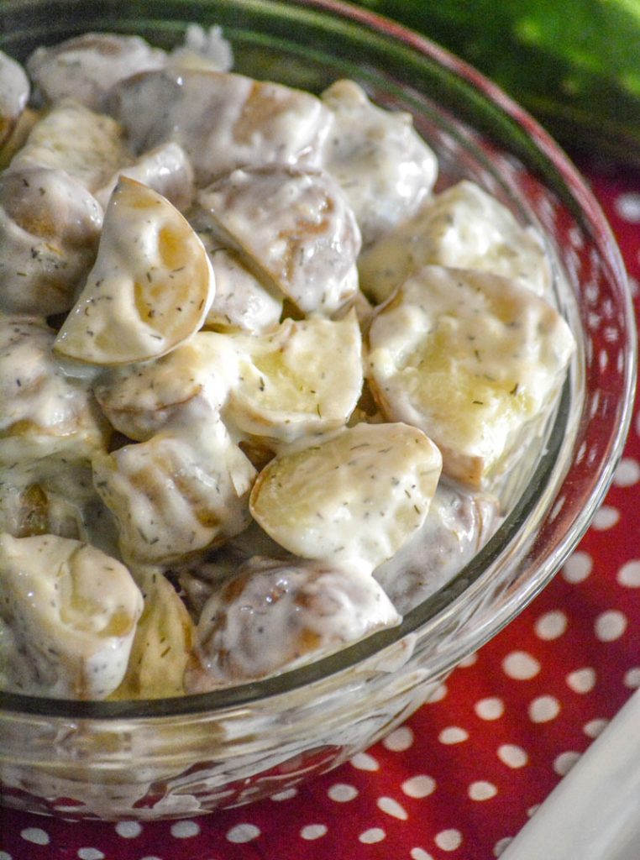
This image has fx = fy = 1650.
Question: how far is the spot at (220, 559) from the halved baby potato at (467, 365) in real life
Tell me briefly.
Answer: Estimated: 5.8cm.

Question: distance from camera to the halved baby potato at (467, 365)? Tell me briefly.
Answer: 30.5cm, roughly.

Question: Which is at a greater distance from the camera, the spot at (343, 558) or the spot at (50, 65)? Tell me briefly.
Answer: The spot at (50, 65) sits farther back.

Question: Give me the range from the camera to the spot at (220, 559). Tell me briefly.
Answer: 29.7cm.

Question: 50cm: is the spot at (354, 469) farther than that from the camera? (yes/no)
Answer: no

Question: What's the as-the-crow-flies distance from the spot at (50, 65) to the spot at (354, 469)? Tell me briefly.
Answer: About 12.0cm apart.

